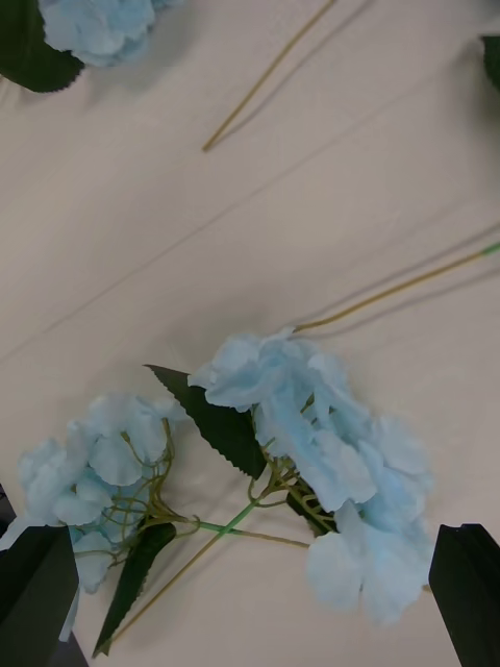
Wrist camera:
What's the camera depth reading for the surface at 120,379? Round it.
Approximately 33 cm
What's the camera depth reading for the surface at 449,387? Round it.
Approximately 27 cm
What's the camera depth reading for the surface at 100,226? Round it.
Approximately 33 cm
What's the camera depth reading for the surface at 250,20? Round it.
Approximately 29 cm
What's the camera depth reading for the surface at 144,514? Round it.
Approximately 29 cm
